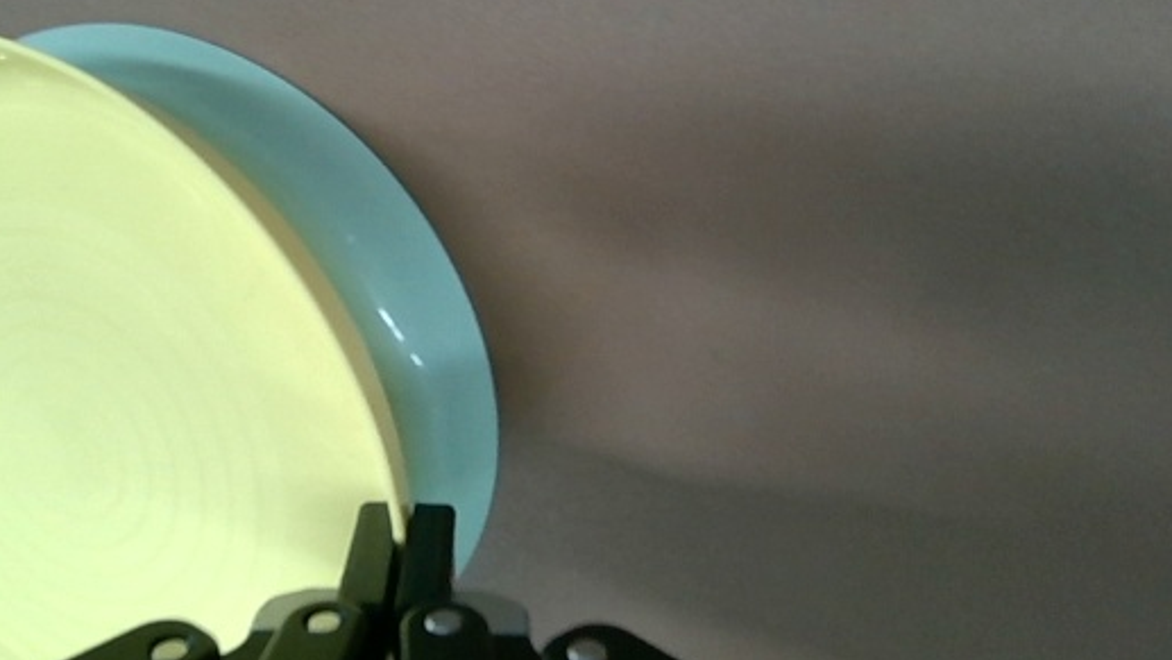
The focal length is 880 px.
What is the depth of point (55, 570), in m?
0.206
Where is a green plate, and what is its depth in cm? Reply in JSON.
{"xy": [397, 282], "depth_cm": 18.9}
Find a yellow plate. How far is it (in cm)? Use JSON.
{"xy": [35, 373], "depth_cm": 19.1}
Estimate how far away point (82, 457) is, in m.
0.194
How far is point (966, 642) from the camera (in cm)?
18.3
